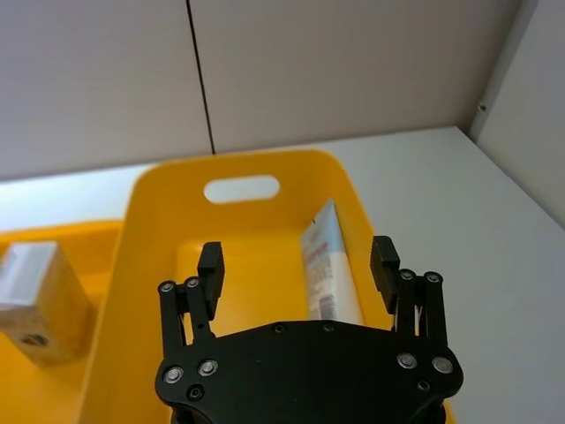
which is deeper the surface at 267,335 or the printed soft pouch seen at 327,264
The printed soft pouch seen at 327,264
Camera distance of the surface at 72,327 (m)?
Around 0.306 m
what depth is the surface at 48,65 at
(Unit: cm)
Around 38.0 cm
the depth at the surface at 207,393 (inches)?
Around 3.9 in
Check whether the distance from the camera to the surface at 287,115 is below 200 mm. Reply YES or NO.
NO
